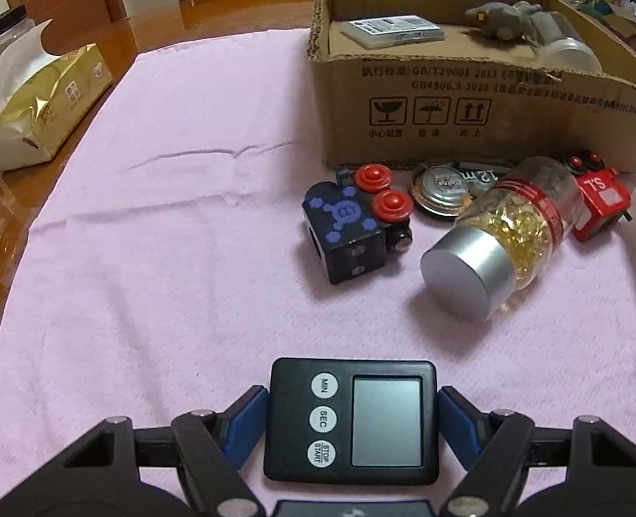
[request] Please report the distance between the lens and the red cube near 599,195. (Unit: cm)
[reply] 17.9 cm
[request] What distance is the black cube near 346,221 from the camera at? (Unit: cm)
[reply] 17.6 cm
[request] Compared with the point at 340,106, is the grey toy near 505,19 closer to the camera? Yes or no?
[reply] No
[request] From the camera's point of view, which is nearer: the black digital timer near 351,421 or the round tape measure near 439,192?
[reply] The black digital timer
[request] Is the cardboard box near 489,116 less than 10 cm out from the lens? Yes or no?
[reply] No
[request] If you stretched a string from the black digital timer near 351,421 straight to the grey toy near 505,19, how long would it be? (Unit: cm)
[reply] 37.2 cm
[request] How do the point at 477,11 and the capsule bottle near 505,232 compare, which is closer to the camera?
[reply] The capsule bottle near 505,232
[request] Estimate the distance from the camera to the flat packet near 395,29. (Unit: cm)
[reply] 31.1 cm
